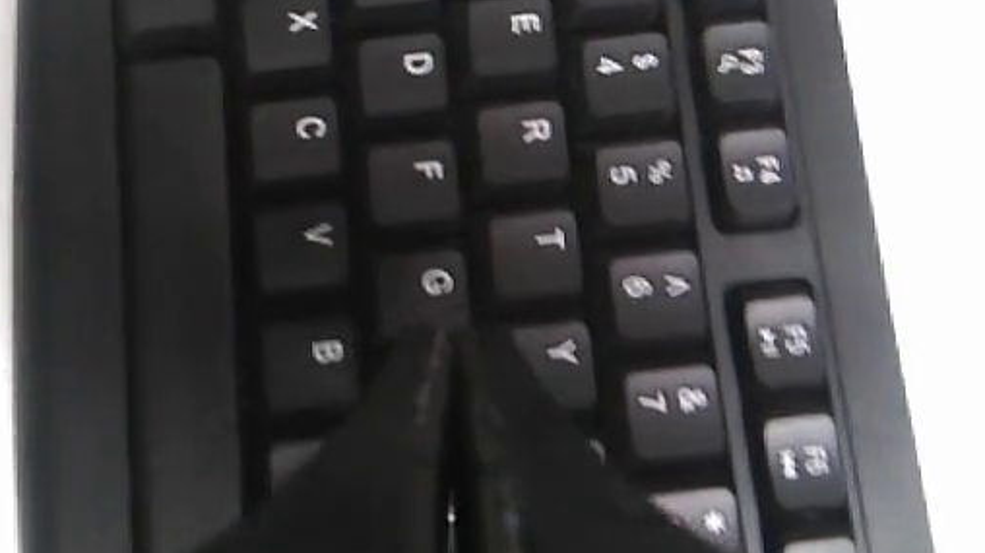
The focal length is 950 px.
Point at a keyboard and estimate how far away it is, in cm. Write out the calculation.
Position in the image: (408, 37)
Opposite edges: (16, 217), (871, 217)
Apparent size = 871 - 16 = 855 px
Actual size ~ 14.7 cm
Depth = focal length * actual size / apparent size = 950 * 14.7 / 855 = 16.3 cm
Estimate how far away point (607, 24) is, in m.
0.169
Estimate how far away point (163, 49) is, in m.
0.168
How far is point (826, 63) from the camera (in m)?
0.169
